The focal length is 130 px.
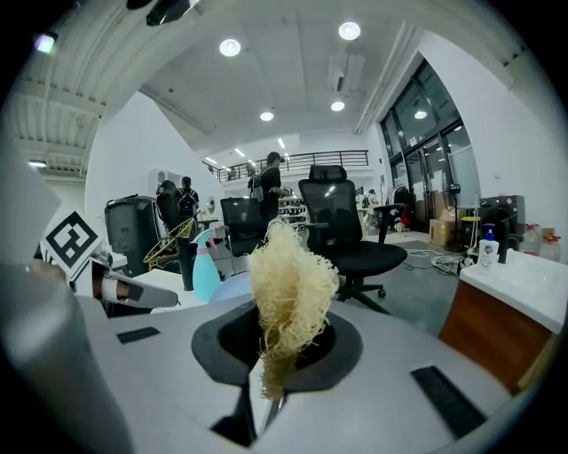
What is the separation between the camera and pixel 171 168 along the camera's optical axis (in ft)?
7.882

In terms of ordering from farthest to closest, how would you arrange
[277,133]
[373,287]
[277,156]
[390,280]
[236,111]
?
1. [277,133]
2. [236,111]
3. [277,156]
4. [390,280]
5. [373,287]

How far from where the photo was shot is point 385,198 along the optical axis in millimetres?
3974

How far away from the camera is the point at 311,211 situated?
1000 millimetres

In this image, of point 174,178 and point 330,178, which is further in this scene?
point 174,178

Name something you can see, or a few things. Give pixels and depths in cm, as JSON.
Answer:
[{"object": "plate", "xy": [233, 288], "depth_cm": 35.2}, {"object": "sponge", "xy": [288, 293], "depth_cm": 7.5}]

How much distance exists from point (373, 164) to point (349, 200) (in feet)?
16.872

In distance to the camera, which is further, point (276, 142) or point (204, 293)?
point (276, 142)

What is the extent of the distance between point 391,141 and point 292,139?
13.353 feet

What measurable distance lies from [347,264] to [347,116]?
21.197 feet

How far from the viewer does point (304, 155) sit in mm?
5426

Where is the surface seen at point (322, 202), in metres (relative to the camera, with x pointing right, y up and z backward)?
(0.312, 0.187, -1.025)

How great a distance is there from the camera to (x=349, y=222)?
1008 mm

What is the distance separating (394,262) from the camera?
0.565m

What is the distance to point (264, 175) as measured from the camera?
66.48 inches

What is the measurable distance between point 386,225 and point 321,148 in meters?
5.637

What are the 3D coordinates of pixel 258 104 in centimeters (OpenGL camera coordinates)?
(-97.3, 489.8, -423.1)

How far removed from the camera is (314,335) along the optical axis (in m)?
0.063
